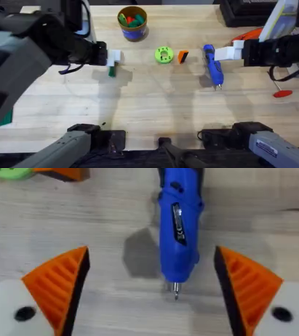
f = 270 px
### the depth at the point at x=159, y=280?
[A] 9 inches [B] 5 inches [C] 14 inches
C

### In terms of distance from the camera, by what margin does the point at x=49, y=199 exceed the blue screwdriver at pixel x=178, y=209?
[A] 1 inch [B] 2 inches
B

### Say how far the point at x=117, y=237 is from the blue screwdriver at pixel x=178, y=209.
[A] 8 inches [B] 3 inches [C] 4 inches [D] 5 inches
C

